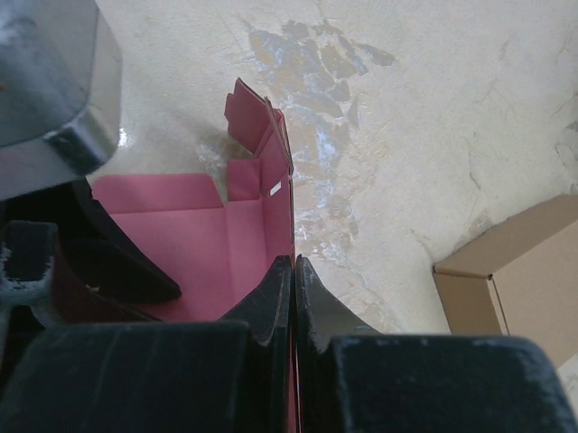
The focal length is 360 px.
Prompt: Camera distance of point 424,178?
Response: approx. 282 mm

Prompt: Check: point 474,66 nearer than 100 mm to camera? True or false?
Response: false

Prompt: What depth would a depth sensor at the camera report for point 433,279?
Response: approx. 280 mm

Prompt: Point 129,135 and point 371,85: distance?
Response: approx. 174 mm

